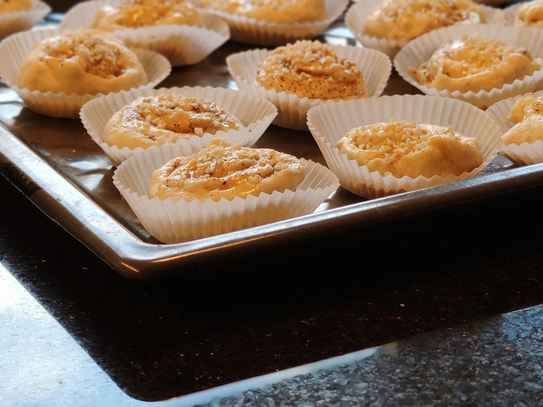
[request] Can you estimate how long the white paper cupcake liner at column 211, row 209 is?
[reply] 70 mm.
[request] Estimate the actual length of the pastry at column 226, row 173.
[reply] 53 mm.
